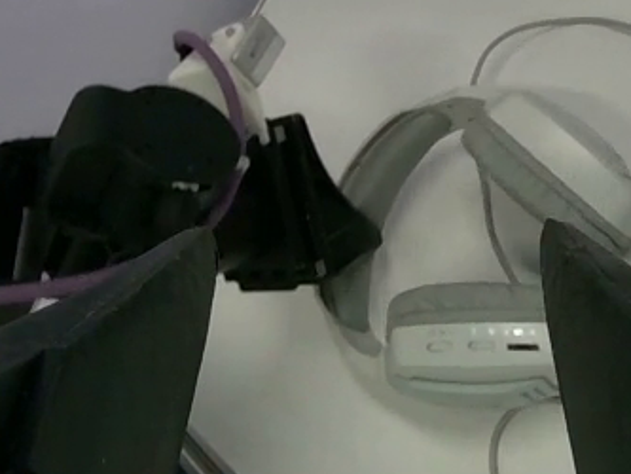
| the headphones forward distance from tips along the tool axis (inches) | 3 |
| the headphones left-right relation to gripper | right |
